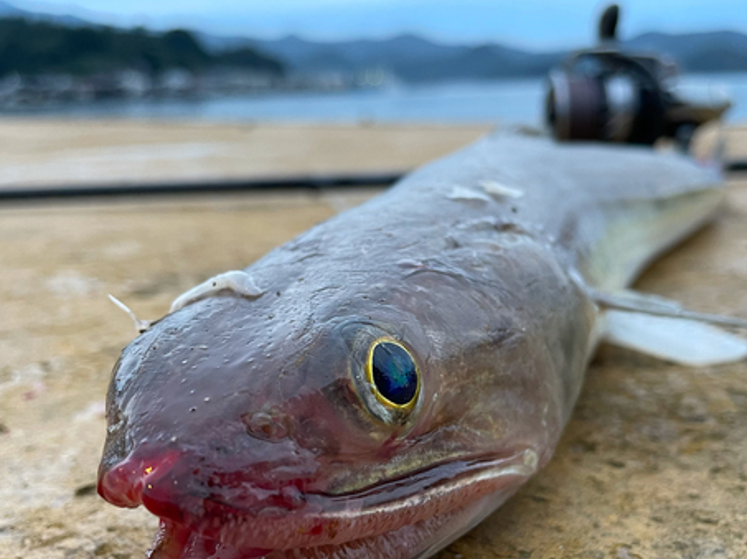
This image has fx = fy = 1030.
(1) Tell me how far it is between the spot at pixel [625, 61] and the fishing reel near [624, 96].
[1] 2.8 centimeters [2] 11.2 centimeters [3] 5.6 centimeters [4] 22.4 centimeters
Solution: 1
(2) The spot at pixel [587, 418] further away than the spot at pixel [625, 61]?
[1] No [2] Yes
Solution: 1
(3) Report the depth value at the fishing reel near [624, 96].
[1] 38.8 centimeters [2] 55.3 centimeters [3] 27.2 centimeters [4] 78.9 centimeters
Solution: 2
